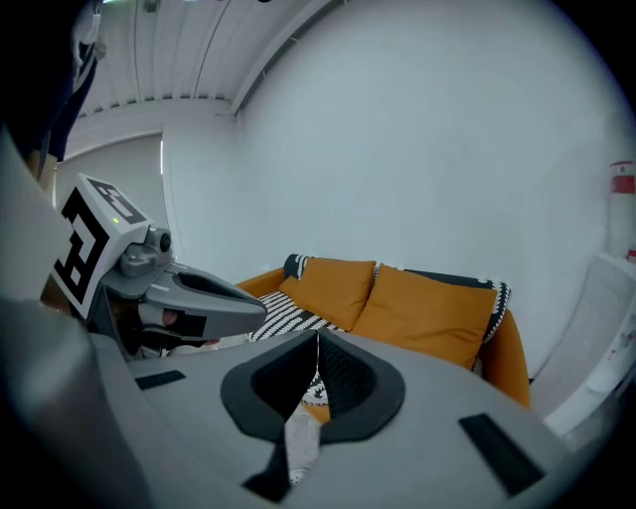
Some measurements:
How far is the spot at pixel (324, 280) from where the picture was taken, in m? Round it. It's about 0.86 m away.
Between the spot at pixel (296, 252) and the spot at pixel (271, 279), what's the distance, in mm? Straight line: 325 mm.
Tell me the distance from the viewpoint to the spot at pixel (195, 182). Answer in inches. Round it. That's 50 in.
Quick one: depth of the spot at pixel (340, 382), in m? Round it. Roughly 0.07 m.
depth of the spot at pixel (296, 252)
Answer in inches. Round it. 49 in or so.
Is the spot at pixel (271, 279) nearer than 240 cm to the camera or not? yes
